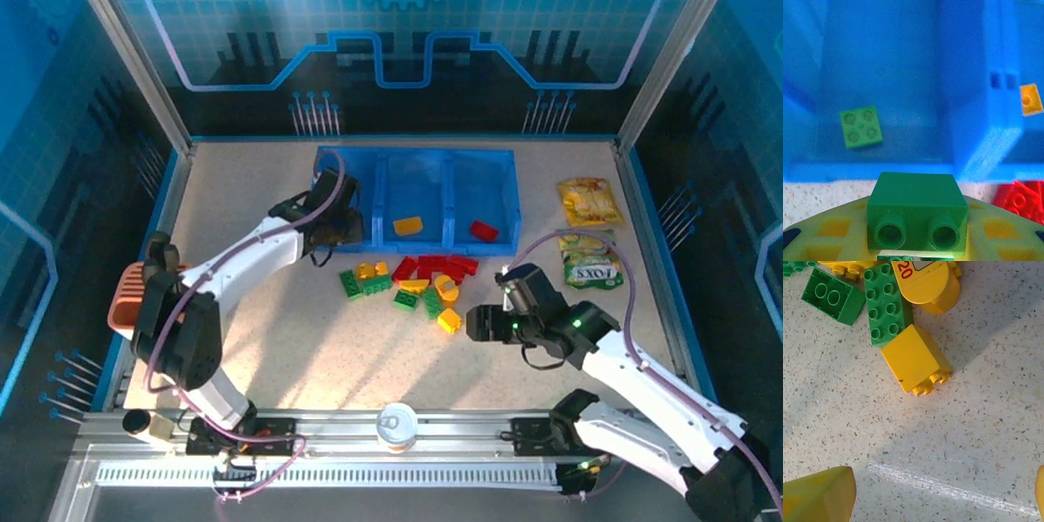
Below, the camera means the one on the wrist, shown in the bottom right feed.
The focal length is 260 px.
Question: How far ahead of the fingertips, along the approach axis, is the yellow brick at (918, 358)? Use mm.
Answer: The yellow brick at (918, 358) is 102 millimeters ahead.

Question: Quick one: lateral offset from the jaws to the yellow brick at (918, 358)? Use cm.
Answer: Something like 2 centimeters to the left.

